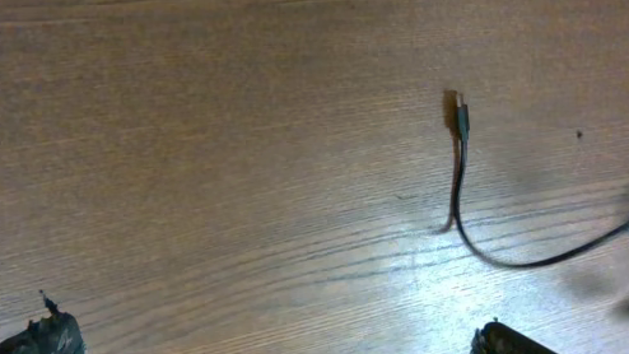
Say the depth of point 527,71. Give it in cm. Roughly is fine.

Roughly 27 cm.

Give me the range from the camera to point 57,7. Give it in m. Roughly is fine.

Approximately 0.18 m.

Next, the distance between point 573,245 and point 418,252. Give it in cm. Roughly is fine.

Around 13 cm, point to point.

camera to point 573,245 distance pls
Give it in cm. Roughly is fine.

It's roughly 31 cm from the lens.

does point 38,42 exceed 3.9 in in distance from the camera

yes

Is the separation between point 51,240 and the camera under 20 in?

yes

